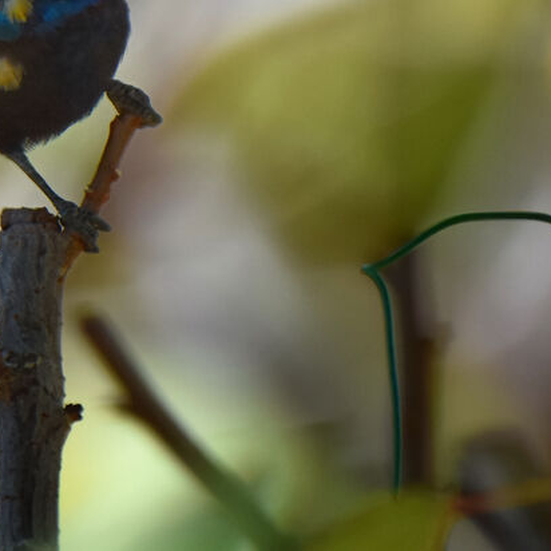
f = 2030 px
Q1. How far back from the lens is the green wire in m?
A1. About 0.320 m from the camera.

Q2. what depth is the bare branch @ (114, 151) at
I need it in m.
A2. Depth: 0.353 m.

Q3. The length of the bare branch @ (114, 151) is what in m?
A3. Around 0.035 m, longest side.

